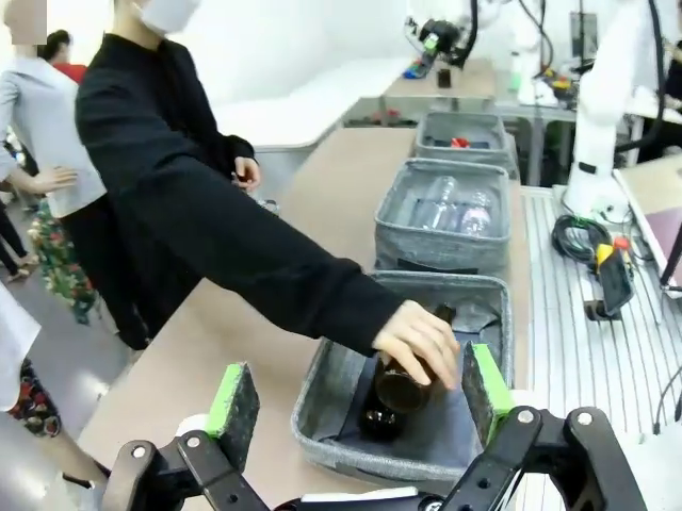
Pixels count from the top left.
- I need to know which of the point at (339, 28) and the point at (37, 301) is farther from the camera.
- The point at (339, 28).
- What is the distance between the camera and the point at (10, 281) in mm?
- 2565 millimetres.
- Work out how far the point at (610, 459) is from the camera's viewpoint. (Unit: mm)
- 71 millimetres.
